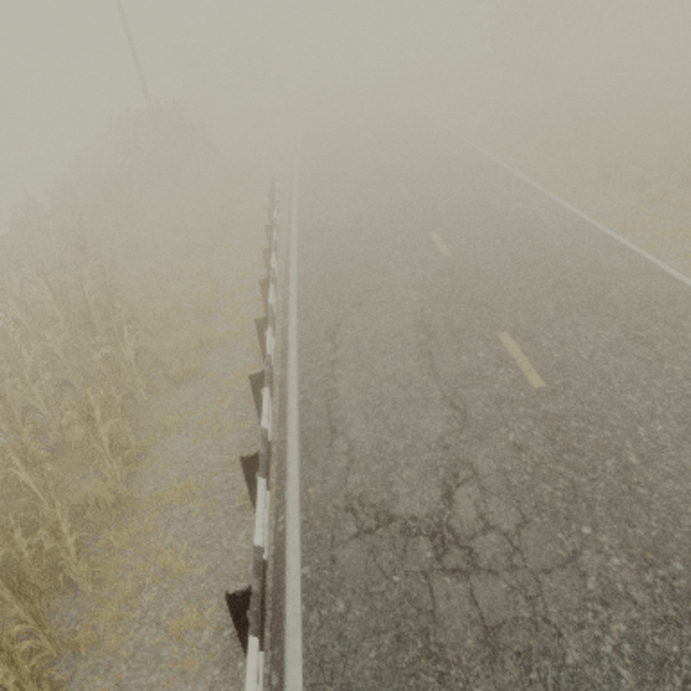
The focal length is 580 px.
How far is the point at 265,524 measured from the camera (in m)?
6.04

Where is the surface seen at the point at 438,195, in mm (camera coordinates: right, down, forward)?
(2697, -4531, 18526)

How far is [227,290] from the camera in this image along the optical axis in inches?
576

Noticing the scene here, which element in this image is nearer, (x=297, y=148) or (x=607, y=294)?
(x=607, y=294)

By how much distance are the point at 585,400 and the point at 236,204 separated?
1738 cm

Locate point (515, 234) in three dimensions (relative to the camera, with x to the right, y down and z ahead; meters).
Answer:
(3.92, -2.57, 14.55)

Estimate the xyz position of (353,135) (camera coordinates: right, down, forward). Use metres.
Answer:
(0.21, -10.68, 30.79)

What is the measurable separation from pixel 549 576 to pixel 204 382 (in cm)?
685

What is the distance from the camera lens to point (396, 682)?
4.99 m

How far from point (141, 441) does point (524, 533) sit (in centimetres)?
561

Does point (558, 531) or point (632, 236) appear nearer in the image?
point (558, 531)

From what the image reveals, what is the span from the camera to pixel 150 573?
6.45m

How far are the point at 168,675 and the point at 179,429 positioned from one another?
171 inches

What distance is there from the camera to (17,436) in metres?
8.63

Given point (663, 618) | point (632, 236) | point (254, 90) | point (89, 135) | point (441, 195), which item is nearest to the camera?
point (663, 618)

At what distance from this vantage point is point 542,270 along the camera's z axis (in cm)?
1244

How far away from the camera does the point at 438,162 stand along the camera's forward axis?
22.5 metres

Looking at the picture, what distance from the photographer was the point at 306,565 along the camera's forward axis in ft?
20.6

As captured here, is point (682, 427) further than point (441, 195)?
No

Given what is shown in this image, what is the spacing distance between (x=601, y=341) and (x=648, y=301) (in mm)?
1763

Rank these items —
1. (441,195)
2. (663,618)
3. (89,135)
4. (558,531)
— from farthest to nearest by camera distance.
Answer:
(89,135) → (441,195) → (558,531) → (663,618)

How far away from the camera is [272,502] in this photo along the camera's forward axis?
7.41 m
